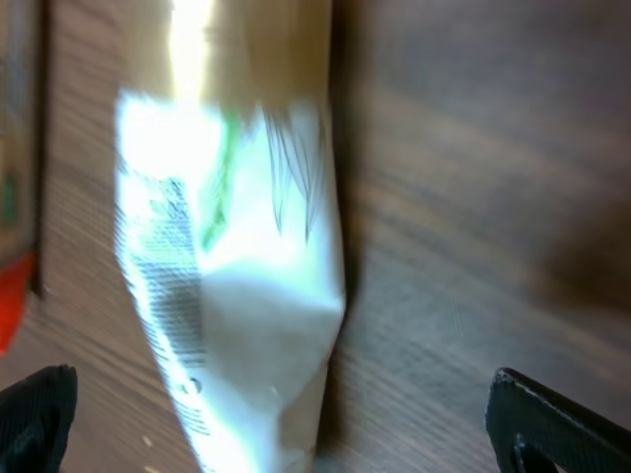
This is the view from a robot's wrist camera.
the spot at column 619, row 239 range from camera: 0.102 metres
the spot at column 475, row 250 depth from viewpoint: 0.117 metres
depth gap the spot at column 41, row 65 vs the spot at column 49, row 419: 0.088 metres
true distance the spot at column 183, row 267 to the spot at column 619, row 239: 0.104 metres
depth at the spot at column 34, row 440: 0.077 metres
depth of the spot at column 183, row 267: 0.109 metres
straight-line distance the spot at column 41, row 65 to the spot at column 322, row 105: 0.139 metres
